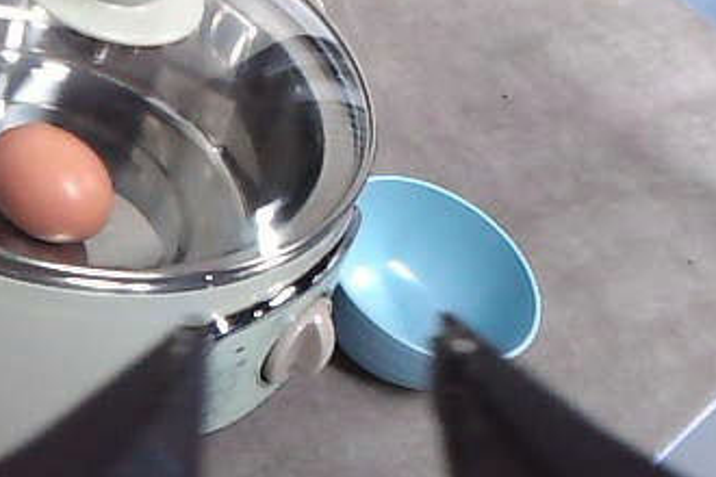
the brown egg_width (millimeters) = 55
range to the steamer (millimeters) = 286
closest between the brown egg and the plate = brown egg
